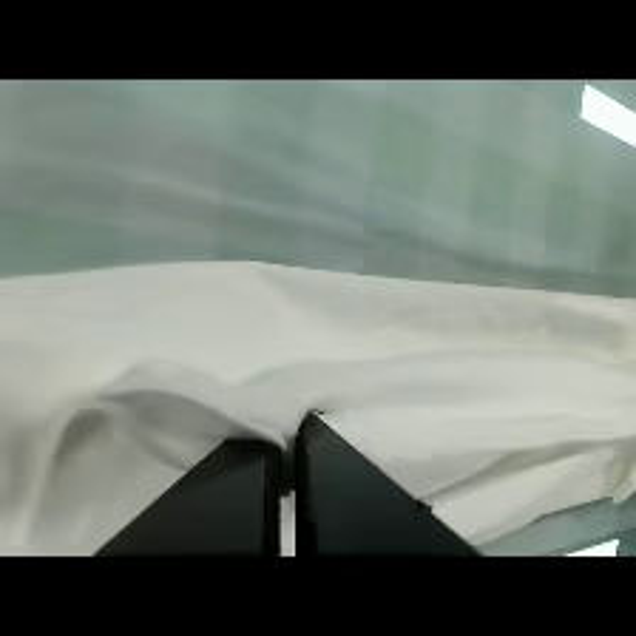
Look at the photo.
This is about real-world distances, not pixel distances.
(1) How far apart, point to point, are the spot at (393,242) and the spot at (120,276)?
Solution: The distance is about 13.6 cm.
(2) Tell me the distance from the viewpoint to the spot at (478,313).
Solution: It's 36.0 cm away.
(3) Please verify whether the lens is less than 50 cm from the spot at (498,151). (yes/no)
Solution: yes
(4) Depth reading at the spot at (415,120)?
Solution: Looks like 31.9 cm.
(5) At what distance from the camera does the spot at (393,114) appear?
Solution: It's roughly 30.9 cm from the lens.
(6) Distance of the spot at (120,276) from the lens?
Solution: That's 23.0 cm.
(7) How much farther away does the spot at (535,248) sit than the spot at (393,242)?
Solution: Approximately 7.7 cm.
